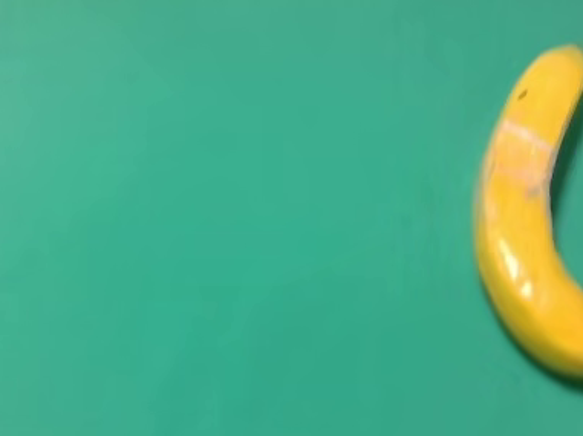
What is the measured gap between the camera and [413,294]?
41.2 centimetres

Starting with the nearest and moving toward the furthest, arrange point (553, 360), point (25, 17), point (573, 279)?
point (553, 360) → point (573, 279) → point (25, 17)

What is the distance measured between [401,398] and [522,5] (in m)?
0.26

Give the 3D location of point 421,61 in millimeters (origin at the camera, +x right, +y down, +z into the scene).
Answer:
(69, -82, 498)

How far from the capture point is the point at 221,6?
513 millimetres

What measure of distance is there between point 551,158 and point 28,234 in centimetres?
24.0

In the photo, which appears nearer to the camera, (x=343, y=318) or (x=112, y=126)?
(x=343, y=318)

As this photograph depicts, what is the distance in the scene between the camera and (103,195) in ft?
1.43

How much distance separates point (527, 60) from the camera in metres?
0.50

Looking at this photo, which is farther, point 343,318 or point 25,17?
point 25,17

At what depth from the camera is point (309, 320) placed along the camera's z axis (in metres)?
0.40

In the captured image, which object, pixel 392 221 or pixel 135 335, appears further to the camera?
pixel 392 221

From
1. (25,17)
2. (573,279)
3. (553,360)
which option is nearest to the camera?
(553,360)

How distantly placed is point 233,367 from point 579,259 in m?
0.17

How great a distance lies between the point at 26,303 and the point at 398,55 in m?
0.23

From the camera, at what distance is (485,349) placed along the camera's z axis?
397 mm

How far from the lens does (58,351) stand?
38.6 centimetres

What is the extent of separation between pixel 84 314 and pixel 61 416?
0.05 metres

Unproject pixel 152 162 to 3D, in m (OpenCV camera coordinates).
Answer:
(-0.067, -0.026, 0.448)

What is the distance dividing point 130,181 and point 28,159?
0.05 metres

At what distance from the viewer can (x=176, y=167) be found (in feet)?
1.47

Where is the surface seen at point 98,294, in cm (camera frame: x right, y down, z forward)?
(-8.4, 3.3, 40.3)

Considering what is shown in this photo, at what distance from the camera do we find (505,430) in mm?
375
